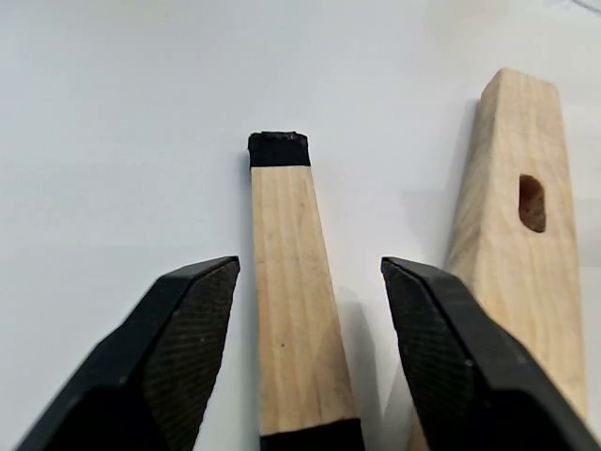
From this vantage point, how far off is the crossbar at (285, 318) (mm)?
92 mm.
Tell me the distance between the camera and the surface at (364, 348). I need it in mm.
105 mm.
At what distance from the camera does the surface at (363, 357) appear (mm)?
103 mm.
Give me the range from the camera to the surface at (275, 358). I need it in mm.
86 mm.
Find the depth of the surface at (262, 357). I need it in mm.
85 mm.
